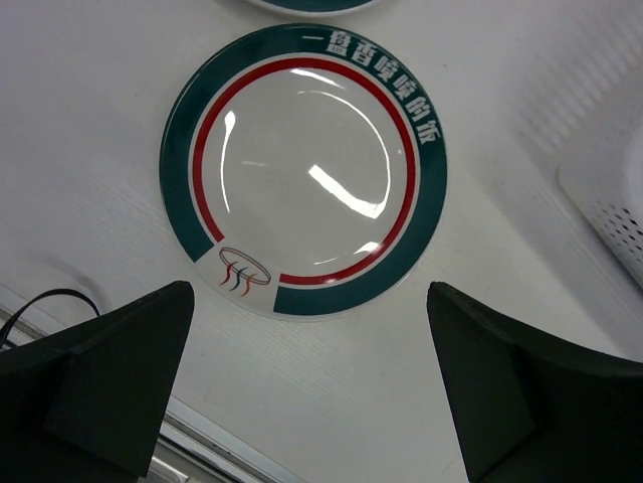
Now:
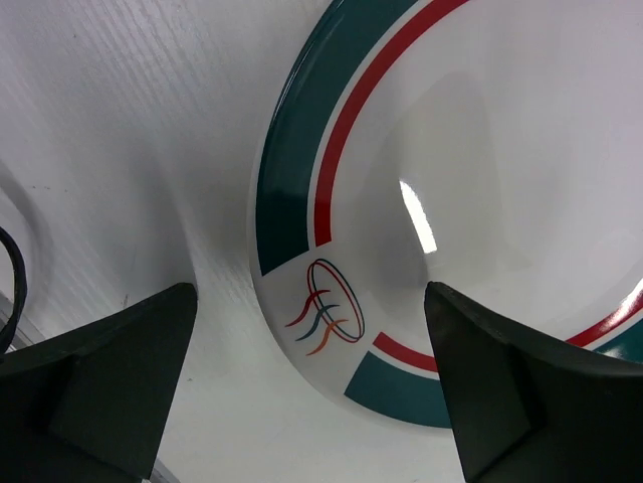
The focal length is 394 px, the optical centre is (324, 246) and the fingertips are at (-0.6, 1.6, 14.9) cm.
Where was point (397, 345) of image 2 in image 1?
[294, 278]
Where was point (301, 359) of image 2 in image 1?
[238, 299]
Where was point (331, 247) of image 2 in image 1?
[226, 240]
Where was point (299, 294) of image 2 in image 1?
[220, 267]
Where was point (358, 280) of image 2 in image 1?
[252, 252]
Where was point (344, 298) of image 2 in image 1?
[249, 263]
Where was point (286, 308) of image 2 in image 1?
[216, 275]
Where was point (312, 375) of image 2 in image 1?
[249, 306]
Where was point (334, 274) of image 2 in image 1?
[236, 253]
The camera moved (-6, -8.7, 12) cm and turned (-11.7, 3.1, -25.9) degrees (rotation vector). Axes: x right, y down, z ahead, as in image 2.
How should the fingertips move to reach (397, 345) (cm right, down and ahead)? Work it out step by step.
Same point in image 1: (294, 278)
Lens distortion: small
With the camera's turn undone = (294, 278) rotated by (11.7, -3.1, 25.9) degrees = (280, 178)
Parallax in y = 178 − 345 = -167 px
Pixels from centre = 178 − 246 = -68 px
Depth = (focal length × move down − pixels from centre × move ahead) ÷ parallax = (394 × (-8.7) − (-68) × 12) ÷ (-167) = (-3427.8 − (-816)) ÷ (-167) = -2611.8 ÷ (-167) = 15.6 cm
Right of the camera = (x − centre x) × depth ÷ focal length = (397 − 324) × 15.6 ÷ 394 = 2.9 cm
Down from the camera = (y − centre y) × depth ÷ focal length = (345 − 246) × 15.6 ÷ 394 = 3.9 cm
Offset = (right, down, depth) − fingertips = (2.9, 3.9, 15.6) − (-0.6, 1.6, 14.9) = (3.5, 2.3, 0.7) cm
Is that point where the fingertips would close? no
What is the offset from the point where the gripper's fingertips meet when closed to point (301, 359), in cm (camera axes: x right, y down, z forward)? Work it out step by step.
Same point in image 1: (238, 299)
Lens distortion: small
With the camera's turn undone = (238, 299) rotated by (11.7, -3.1, 25.9) degrees = (219, 173)
Parallax in y = 173 − 359 = -186 px
Pixels from centre = 173 − 246 = -73 px
Depth = (focal length × move down − pixels from centre × move ahead) ÷ parallax = (394 × (-8.7) − (-73) × 12) ÷ (-186) = (-3427.8 − (-876)) ÷ (-186) = -2551.8 ÷ (-186) = 13.7 cm
Right of the camera = (x − centre x) × depth ÷ focal length = (301 − 324) × 13.7 ÷ 394 = -0.8 cm
Down from the camera = (y − centre y) × depth ÷ focal length = (359 − 246) × 13.7 ÷ 394 = 3.9 cm
Offset = (right, down, depth) − fingertips = (-0.8, 3.9, 13.7) − (-0.6, 1.6, 14.9) = (-0.2, 2.3, -1.2) cm
Is that point where the fingertips would close? maybe
